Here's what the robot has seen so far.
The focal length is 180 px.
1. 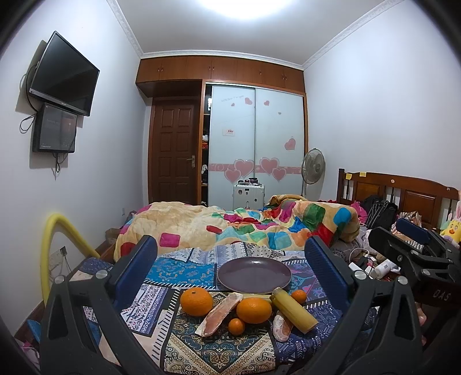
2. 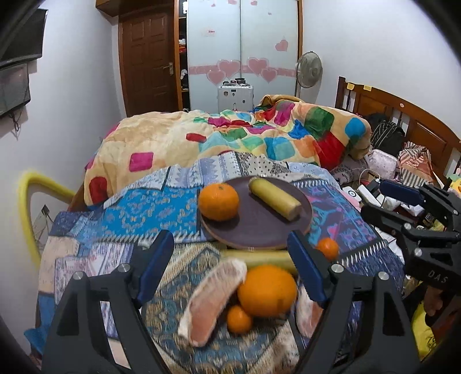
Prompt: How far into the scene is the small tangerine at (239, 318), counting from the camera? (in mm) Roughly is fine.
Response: 146 millimetres

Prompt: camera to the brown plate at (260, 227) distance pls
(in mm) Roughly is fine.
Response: 284 millimetres

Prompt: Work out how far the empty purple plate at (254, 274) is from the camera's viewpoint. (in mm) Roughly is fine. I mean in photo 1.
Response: 444 millimetres

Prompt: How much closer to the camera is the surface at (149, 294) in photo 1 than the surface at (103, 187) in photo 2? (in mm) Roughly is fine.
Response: 212 millimetres

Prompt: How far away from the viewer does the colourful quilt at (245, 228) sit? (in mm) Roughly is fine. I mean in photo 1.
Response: 946 millimetres

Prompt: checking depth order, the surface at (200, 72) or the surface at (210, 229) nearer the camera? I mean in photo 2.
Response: the surface at (210, 229)

